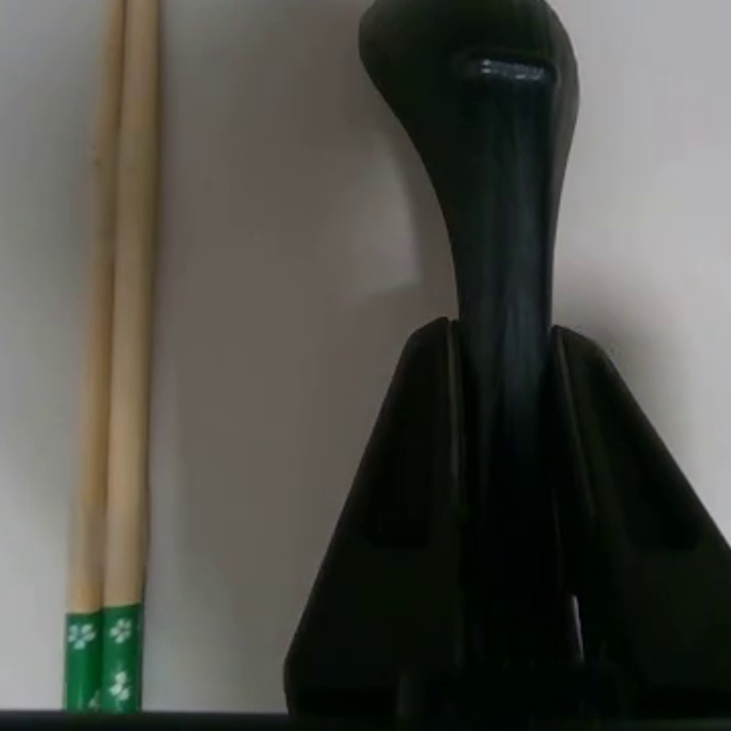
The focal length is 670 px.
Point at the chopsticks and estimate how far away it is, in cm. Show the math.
Position in the image: (114, 323)
Opposite edges: (88, 354), (151, 357)
Apparent span = √((151 - 88)² + (357 - 354)²) = 63 px
Actual span ≈ 1.3 cm
Distance from the camera = focal length × actual span / apparent span = 670 × 1.3 / 63 = 13.8 cm
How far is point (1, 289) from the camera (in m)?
0.150
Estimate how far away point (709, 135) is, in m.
0.157
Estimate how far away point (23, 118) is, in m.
0.152
